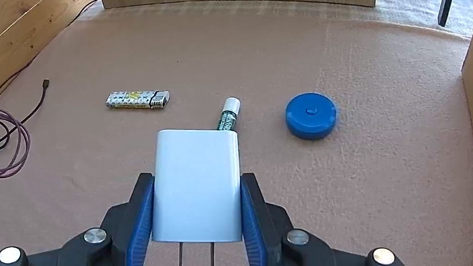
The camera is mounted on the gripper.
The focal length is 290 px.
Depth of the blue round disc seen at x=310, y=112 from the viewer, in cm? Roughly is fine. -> 26cm.
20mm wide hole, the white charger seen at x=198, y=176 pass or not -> No.
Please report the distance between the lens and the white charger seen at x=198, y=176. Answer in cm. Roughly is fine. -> 11cm.
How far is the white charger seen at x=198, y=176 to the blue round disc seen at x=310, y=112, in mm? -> 181mm.
